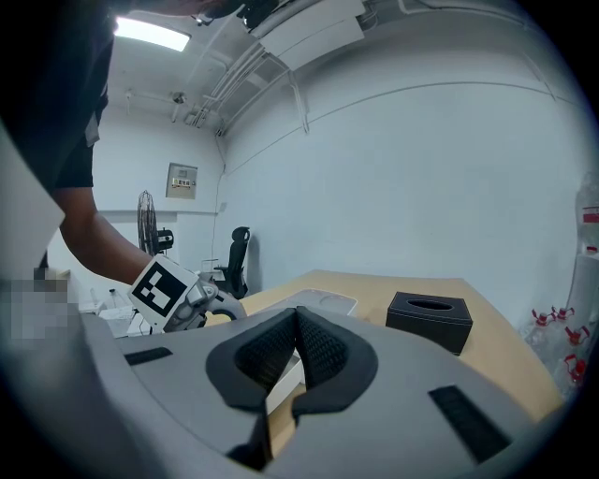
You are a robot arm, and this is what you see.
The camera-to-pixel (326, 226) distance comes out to 1.11 m.
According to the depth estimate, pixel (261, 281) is 1.64 m from the camera.
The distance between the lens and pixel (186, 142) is 1.65 m.
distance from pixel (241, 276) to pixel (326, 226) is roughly 1.07 m
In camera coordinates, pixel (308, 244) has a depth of 1.21 m.
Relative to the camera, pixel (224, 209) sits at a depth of 2.16 m.
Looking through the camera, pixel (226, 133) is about 2.07 m away.
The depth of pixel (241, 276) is 1.47 m.
